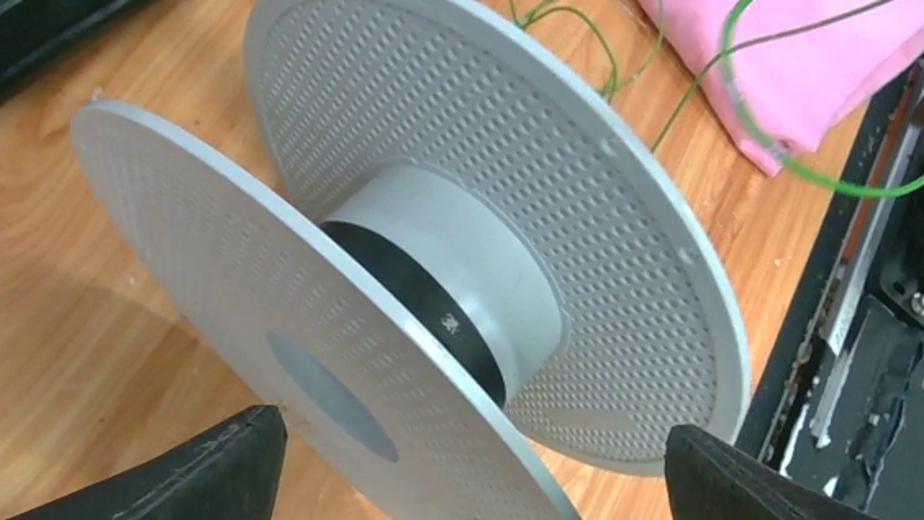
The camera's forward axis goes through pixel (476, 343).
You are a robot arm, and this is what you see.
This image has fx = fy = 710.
<question>To reach the white perforated spool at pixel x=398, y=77, what x, y, z offset in millimeters should be added to the fingertip position? Axes are the camera's: x forward, y left, z up.</question>
<answer>[32, 19, 87]</answer>
